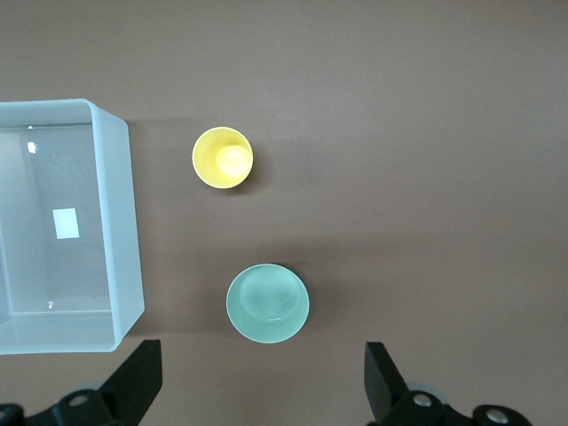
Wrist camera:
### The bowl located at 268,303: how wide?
12.3 cm

